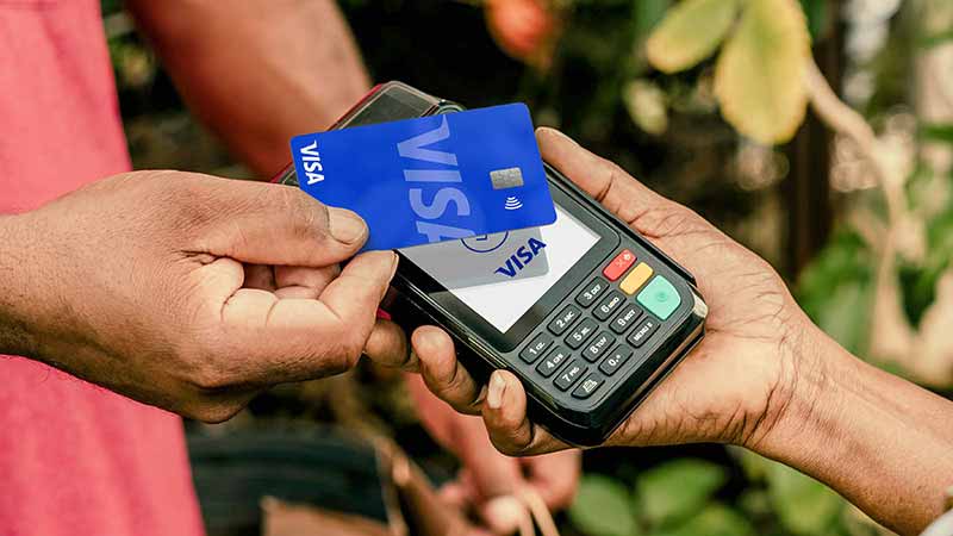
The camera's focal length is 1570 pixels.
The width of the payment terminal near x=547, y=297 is 0.076 meters.
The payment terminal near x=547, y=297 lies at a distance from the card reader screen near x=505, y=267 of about 0.019 meters.
